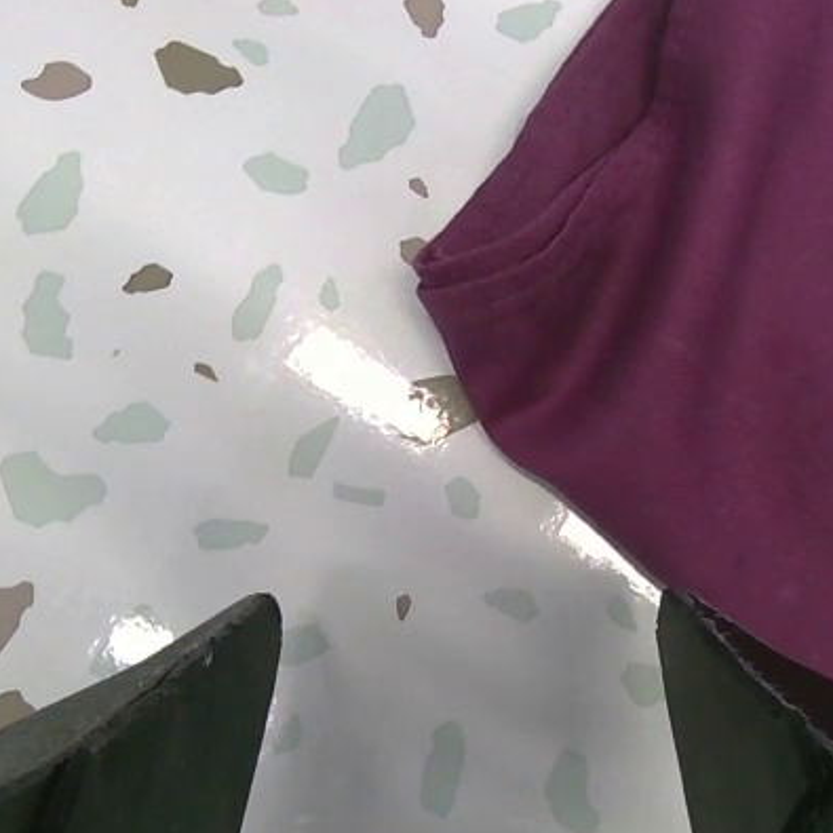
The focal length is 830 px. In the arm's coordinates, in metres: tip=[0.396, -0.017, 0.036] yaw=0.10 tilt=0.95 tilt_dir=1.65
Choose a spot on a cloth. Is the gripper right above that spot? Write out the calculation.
Cloth: at (804, 287)
Where the gripper would land: (471, 604)
Offset right in the picture ≈ 0.071 m
Offset up in the picture ≈ 0.066 m
Picture right, in the arm's axes = (cos(yaw), sin(yaw)) = (cos(0.10), sin(0.10)) = (0.995, 0.100)
Picture up, in the arm's axes = (-sin(yaw), cos(yaw)) = (-0.100, 0.995)
Move = offset right × picture right + offset up × picture up = 0.071 × (0.995, 0.100) + 0.066 × (-0.100, 0.995) = (0.064, 0.073) m
Target = tip + move = (0.396, -0.017) + (0.064, 0.073) = (0.460, 0.056) m
Length of the move = √(0.064² + 0.073²) = 0.097 m
Lined up (within 0.02 m)? 0.097 ≥ 0.02, so no
